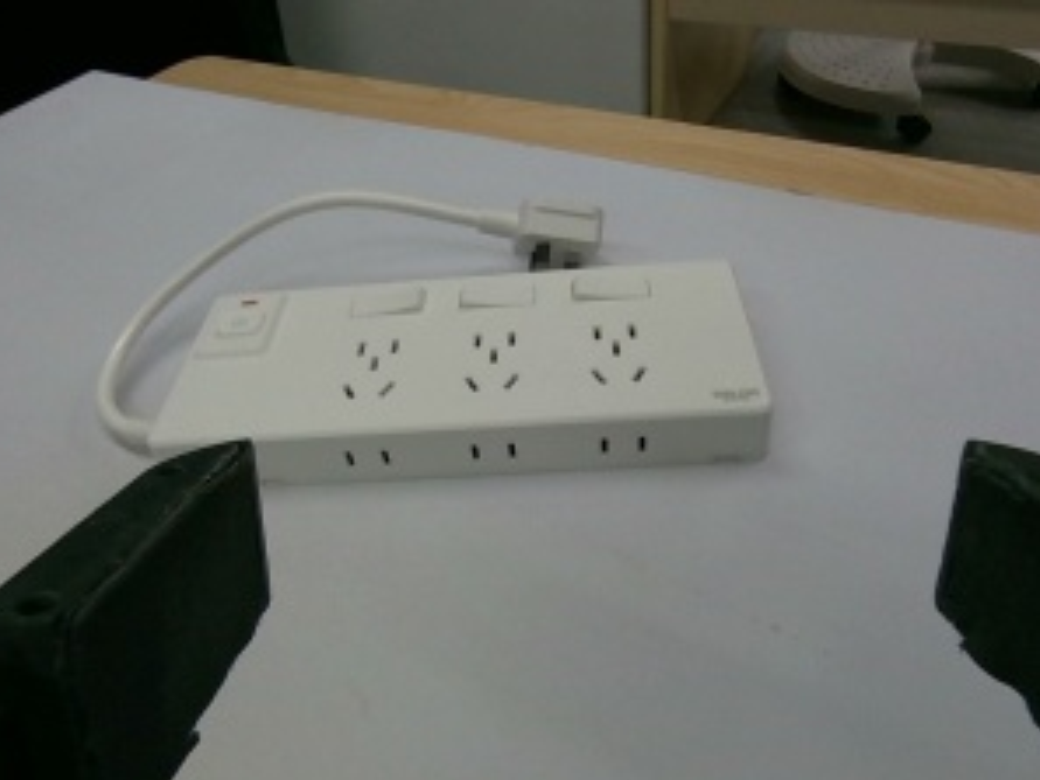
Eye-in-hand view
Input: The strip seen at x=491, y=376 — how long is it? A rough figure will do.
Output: Somewhere around 21 centimeters.
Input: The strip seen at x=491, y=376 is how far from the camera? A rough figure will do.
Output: Depth: 27 centimeters.
